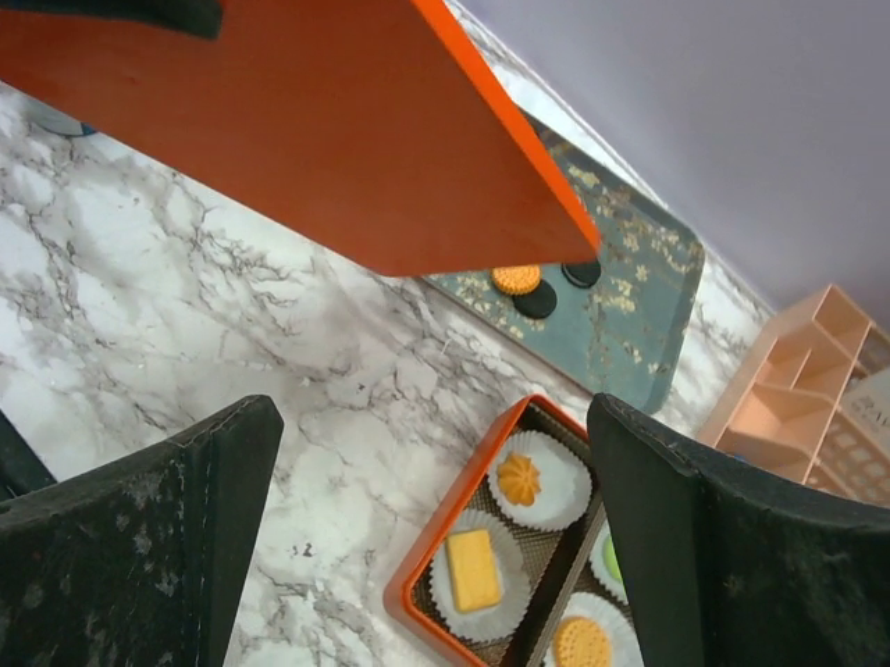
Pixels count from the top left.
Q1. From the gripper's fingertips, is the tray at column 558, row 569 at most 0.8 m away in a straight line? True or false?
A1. true

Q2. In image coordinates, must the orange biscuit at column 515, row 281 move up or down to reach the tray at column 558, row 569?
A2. down

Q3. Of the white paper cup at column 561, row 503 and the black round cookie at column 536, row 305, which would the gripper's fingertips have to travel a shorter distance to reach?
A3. the white paper cup

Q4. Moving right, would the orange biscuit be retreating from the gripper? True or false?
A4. true

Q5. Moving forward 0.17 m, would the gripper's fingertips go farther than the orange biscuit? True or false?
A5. false

